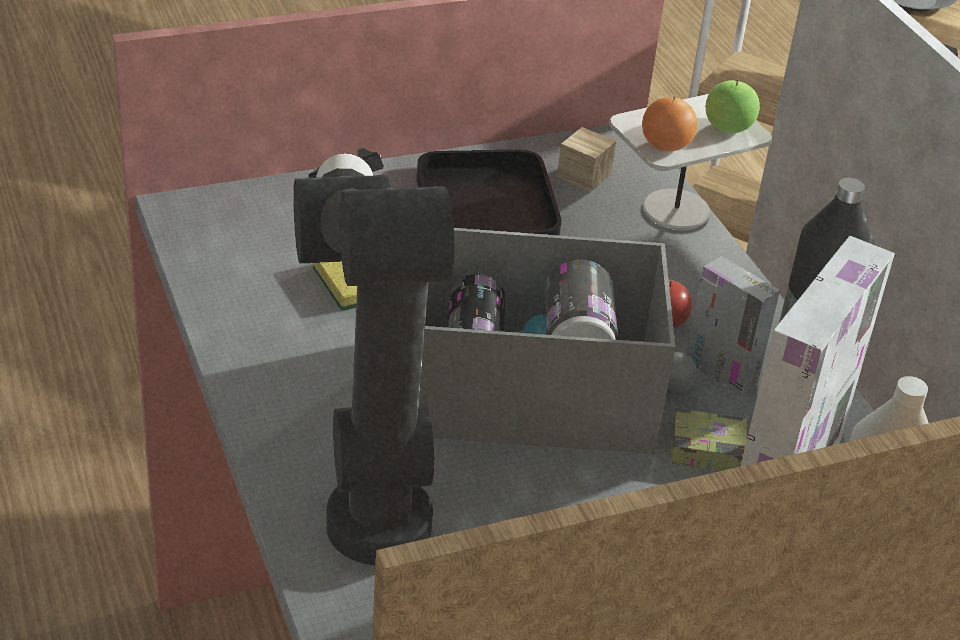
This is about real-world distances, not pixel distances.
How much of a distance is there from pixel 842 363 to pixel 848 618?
1.089ft

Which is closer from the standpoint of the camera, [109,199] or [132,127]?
[132,127]

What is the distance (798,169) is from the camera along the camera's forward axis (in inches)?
104.50

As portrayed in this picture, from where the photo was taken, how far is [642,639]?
1.455 metres

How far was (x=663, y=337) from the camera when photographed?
76.23 inches

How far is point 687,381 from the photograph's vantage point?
6.684ft

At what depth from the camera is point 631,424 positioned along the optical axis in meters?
1.947

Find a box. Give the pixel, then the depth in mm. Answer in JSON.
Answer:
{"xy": [731, 325], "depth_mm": 2027}

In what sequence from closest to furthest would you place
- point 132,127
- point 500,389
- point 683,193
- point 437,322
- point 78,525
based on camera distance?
point 500,389
point 437,322
point 132,127
point 683,193
point 78,525

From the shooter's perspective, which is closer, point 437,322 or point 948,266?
point 437,322

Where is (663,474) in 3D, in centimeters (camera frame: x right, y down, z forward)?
(21.9, 18.5, 195.0)

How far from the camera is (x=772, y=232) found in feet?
9.088

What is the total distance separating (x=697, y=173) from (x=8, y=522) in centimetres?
191.3

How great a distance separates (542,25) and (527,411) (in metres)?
0.701

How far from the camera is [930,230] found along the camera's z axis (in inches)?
92.19

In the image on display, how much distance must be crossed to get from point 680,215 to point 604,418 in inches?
20.23

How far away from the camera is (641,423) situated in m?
1.945

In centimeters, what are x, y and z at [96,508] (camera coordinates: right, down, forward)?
(-71.6, 35.2, 304.2)
